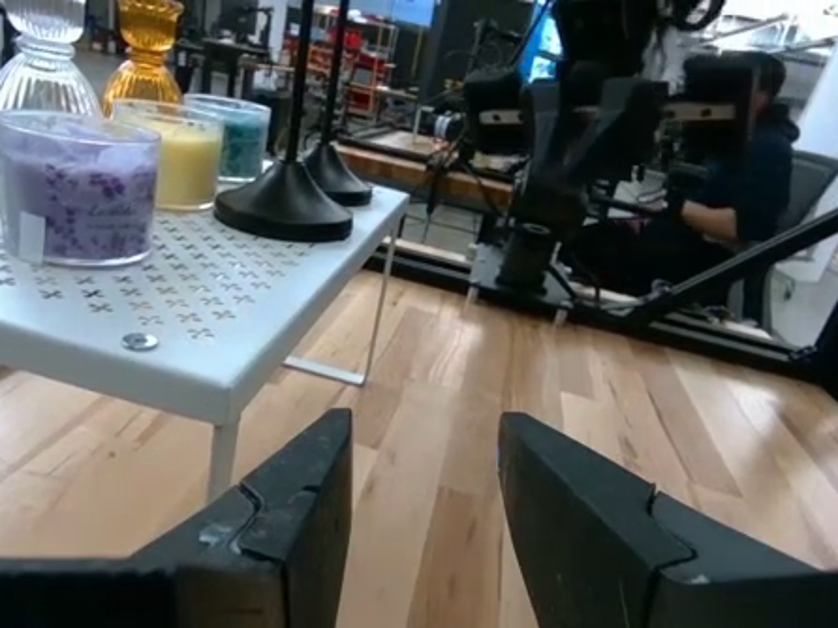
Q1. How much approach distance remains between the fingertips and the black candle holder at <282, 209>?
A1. around 20.2 centimeters

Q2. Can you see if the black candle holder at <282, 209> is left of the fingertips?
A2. yes

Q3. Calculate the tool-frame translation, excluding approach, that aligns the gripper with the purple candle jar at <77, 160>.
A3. left by 11.4 centimeters; up by 4.3 centimeters

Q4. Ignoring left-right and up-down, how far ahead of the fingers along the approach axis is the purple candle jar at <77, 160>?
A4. around 11.8 centimeters

